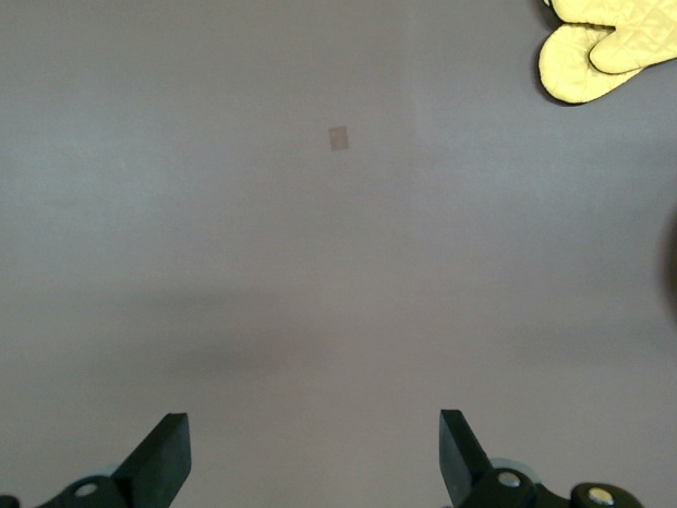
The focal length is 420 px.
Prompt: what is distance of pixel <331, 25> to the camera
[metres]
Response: 0.543m

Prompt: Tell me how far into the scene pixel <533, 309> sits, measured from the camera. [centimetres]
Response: 56.7cm

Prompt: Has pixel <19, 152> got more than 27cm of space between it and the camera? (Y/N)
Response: Y

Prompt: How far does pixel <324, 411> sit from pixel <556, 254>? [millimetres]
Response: 385mm

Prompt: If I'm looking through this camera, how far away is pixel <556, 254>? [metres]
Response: 0.559m

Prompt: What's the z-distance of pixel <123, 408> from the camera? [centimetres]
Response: 60.8cm

